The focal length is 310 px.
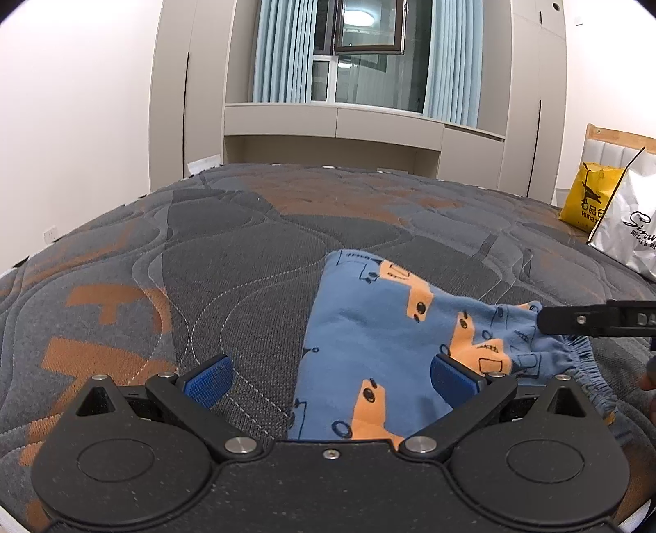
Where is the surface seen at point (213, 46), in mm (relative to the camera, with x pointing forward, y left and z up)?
(1366, 732, 1466)

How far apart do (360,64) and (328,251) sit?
2.457 metres

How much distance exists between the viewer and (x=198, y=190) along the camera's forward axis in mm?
705

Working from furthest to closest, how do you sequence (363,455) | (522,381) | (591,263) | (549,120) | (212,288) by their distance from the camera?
(549,120) > (591,263) > (212,288) > (522,381) > (363,455)

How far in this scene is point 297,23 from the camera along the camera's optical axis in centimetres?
164.9

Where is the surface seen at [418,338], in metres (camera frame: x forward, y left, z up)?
(0.183, -0.054, -0.034)

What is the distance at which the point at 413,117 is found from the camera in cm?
163.4

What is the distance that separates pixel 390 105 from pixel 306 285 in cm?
247.8

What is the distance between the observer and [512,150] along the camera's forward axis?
170.2 cm

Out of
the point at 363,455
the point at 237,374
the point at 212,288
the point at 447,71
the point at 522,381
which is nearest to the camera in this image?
the point at 363,455

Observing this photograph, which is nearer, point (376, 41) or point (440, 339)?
point (440, 339)

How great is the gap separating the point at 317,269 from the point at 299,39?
2260 mm

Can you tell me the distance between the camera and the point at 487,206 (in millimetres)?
901

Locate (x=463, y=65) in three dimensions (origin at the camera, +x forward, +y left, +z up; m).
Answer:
(1.787, -1.037, 1.717)

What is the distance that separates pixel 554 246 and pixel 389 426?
2.223 feet

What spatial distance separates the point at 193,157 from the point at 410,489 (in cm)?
206.2

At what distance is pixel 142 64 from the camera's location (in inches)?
49.90

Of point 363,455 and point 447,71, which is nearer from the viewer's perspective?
point 363,455

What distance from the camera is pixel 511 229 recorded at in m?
0.642

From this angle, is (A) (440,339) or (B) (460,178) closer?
(A) (440,339)

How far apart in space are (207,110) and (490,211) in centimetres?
168.6

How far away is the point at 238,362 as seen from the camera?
20.1 cm

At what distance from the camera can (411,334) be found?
0.184 metres
